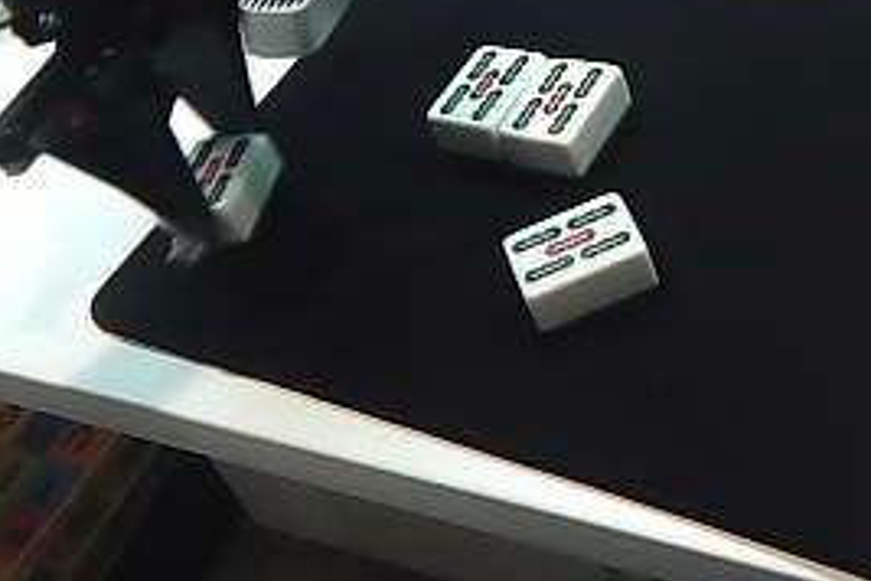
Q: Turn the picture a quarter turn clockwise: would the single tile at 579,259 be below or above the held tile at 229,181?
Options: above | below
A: below
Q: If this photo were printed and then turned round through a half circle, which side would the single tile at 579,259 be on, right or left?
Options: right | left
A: left
